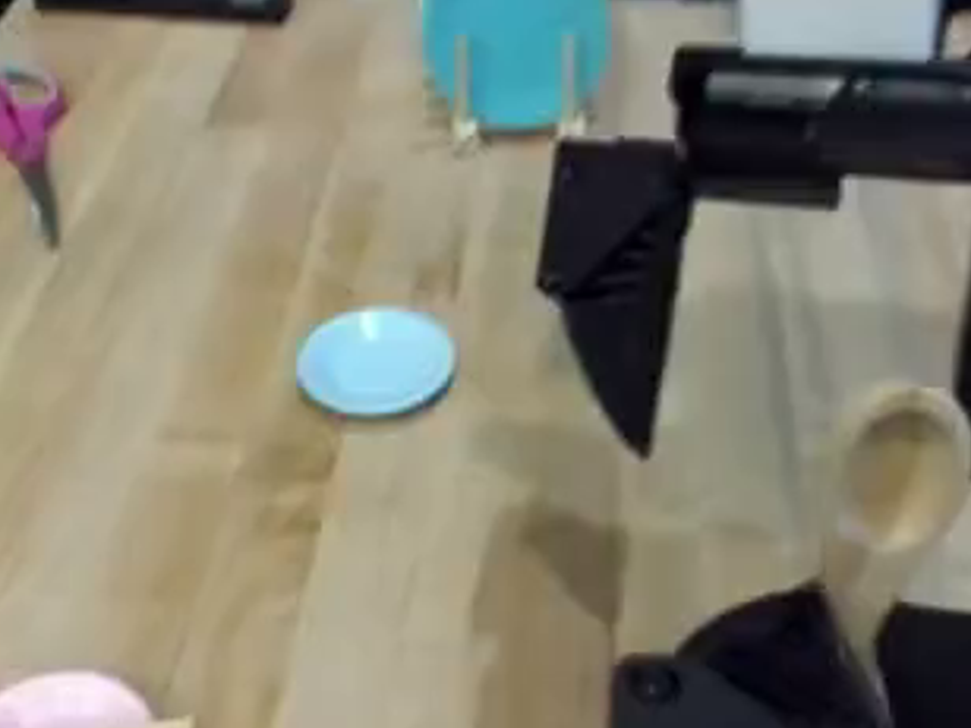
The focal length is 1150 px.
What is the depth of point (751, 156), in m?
0.372
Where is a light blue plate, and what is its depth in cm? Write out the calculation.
Pixel: (379, 357)
Edge pixels: (297, 362), (452, 362)
Span in pixels = 452 - 297 = 155 px
Physical span ≈ 7.9 cm
Depth = focal length * physical span / span in pixels = 1150 * 7.9 / 155 = 58.6 cm
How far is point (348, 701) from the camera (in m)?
0.467
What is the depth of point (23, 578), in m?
0.504
